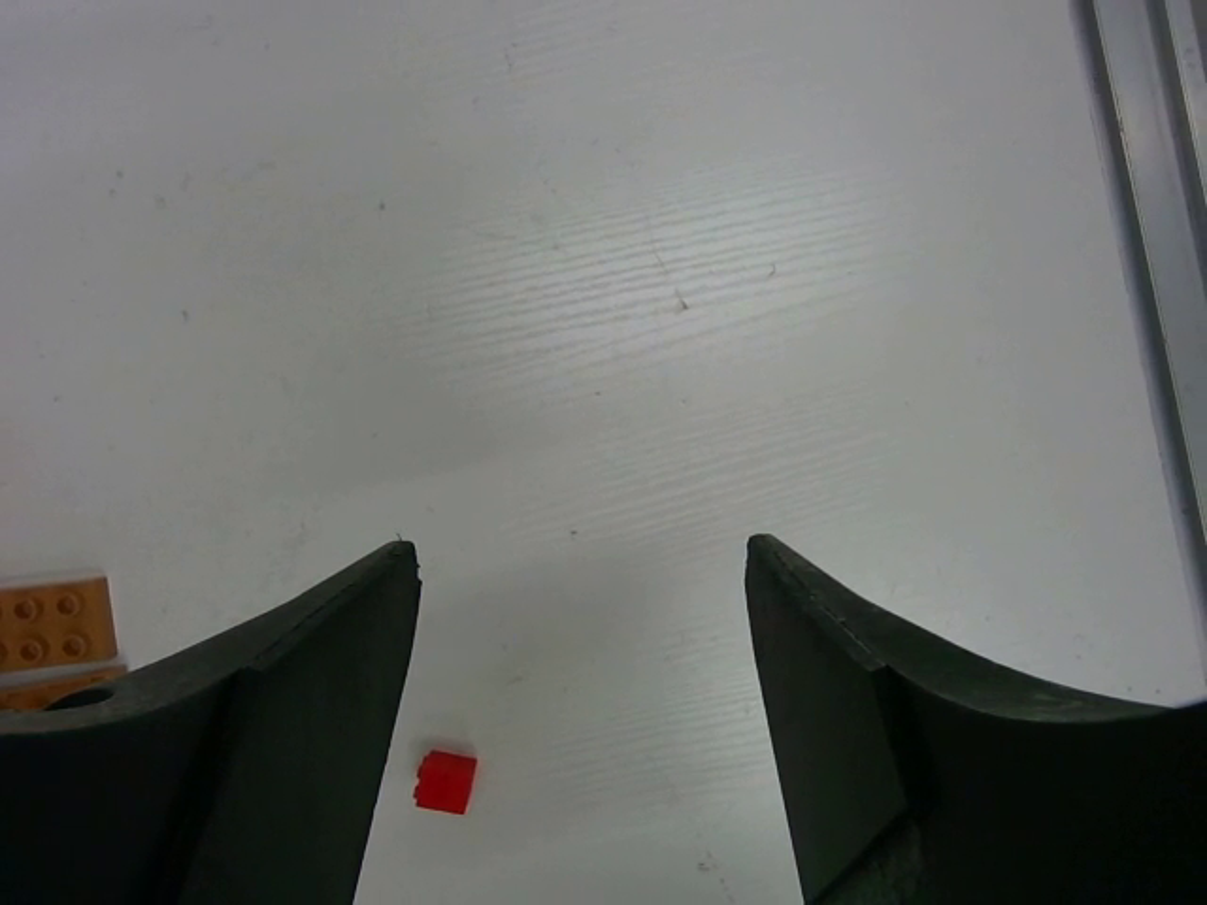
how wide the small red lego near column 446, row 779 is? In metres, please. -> Looks like 0.022 metres.
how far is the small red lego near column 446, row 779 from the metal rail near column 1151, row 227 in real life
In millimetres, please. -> Approximately 357 millimetres.
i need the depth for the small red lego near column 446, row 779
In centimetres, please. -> Approximately 28.7 centimetres.
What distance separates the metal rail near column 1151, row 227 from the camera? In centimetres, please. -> It's 29.8 centimetres away.
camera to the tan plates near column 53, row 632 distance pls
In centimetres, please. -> Roughly 28.2 centimetres.
